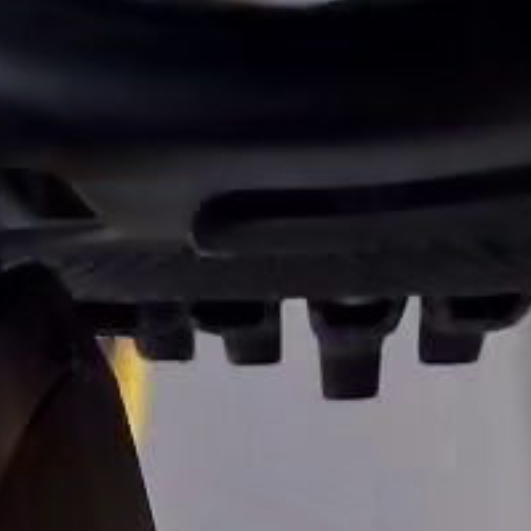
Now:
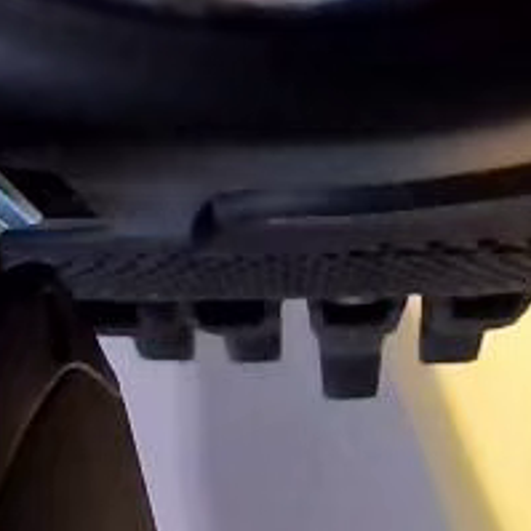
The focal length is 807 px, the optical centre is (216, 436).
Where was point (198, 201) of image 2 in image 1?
on the gripper
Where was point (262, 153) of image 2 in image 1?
on the gripper
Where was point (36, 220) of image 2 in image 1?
on the gripper
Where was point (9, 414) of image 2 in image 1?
on the gripper
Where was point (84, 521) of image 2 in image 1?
on the gripper
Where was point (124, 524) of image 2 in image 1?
on the gripper
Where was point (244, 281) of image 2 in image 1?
on the gripper
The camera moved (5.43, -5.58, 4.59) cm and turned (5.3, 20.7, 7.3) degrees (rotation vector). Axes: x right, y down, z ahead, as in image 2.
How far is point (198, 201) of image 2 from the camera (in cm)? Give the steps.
Same point in image 1: it moves with the camera, so can't triangulate
Depth by eye ≈ 6.8 cm
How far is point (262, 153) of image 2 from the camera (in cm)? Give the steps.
Same point in image 1: it moves with the camera, so can't triangulate
Depth by eye ≈ 6.1 cm
